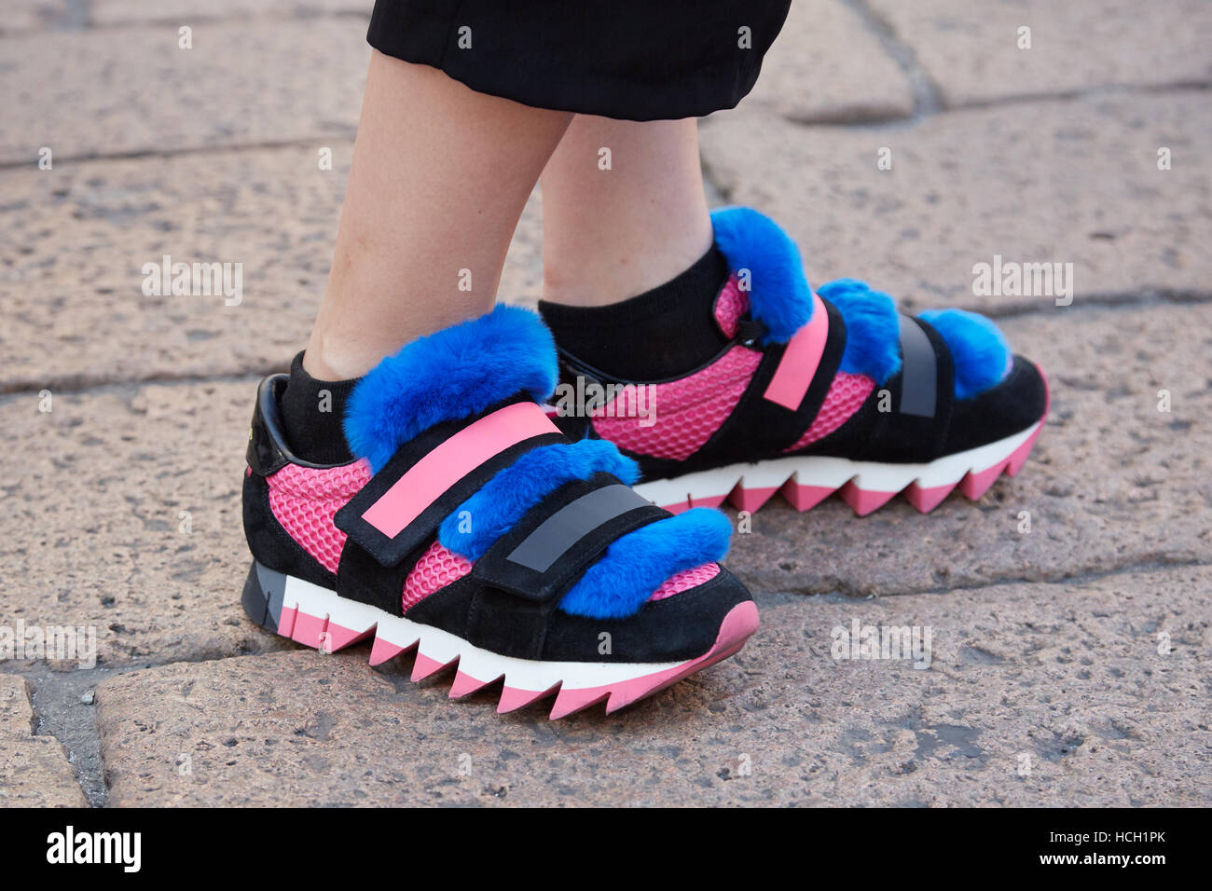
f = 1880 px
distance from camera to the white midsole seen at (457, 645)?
905 millimeters
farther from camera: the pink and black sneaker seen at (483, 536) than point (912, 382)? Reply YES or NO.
NO
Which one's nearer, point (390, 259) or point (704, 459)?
Point (390, 259)
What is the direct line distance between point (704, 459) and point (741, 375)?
52 millimeters
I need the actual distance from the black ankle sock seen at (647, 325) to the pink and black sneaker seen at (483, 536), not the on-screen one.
174 millimeters
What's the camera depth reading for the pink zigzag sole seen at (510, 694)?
890 millimeters
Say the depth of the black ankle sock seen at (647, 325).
998 millimeters
